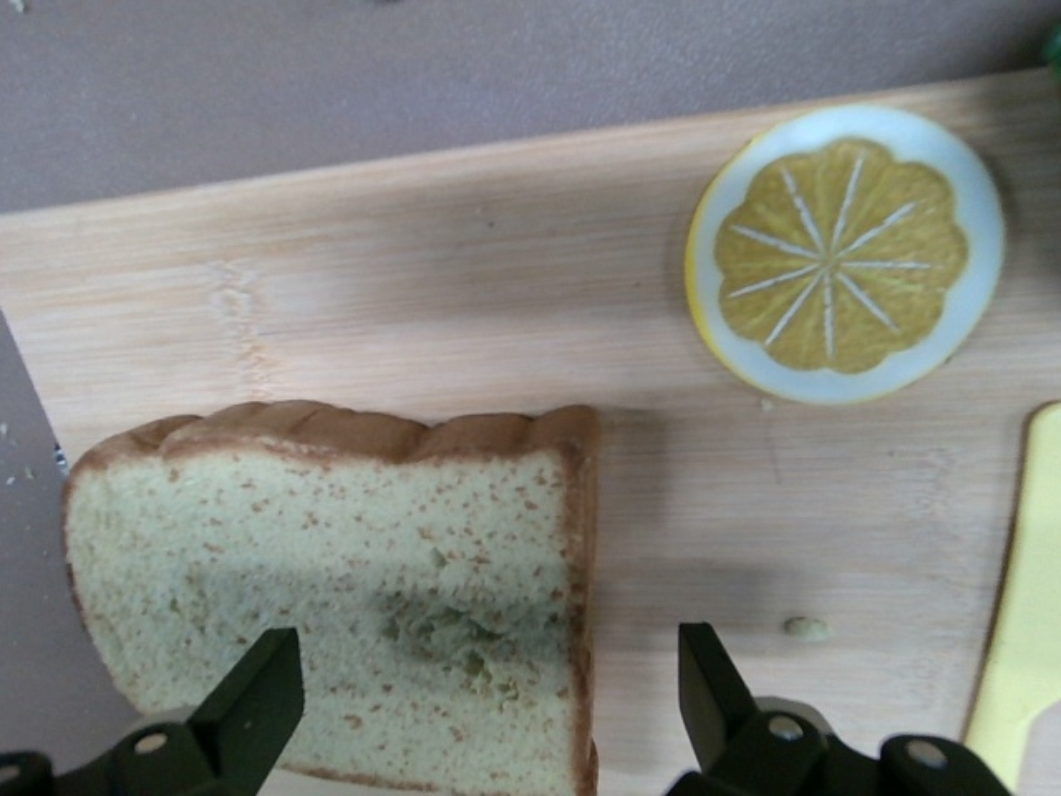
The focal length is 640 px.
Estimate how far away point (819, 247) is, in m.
0.12
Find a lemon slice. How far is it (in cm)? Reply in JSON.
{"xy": [849, 236], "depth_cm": 12.3}
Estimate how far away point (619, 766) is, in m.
0.19
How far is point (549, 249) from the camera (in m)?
0.14
